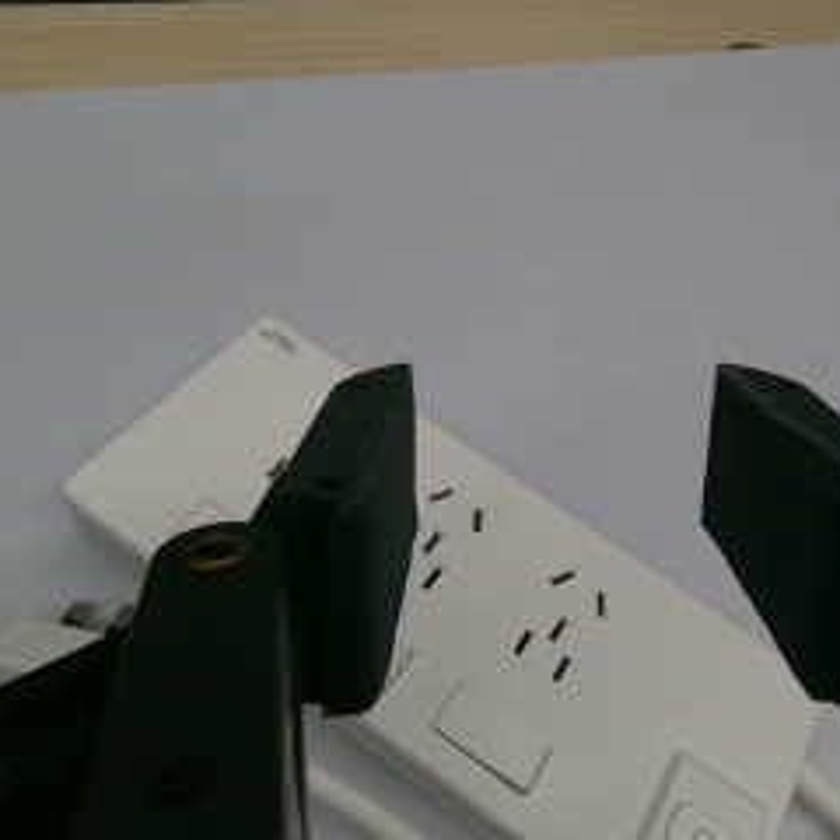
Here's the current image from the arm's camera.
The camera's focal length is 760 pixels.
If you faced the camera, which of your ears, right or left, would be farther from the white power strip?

right

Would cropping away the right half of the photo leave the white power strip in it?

no

